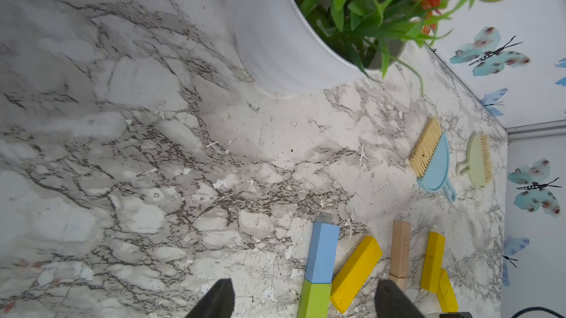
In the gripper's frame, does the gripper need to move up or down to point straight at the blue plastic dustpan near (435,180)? down
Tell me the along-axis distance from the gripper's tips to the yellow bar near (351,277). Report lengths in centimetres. about 12.0 cm
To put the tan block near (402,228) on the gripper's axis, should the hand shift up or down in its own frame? down
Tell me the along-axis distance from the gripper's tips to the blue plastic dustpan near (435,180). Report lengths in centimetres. about 28.9 cm
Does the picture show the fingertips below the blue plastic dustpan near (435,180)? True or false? true
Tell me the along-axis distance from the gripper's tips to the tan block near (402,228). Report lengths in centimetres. about 19.5 cm
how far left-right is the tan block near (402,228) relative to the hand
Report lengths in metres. right by 0.150 m
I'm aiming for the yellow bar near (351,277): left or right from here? right
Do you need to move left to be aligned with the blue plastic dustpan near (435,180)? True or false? false
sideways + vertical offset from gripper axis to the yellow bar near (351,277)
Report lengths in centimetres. right by 5.9 cm / down by 15.1 cm
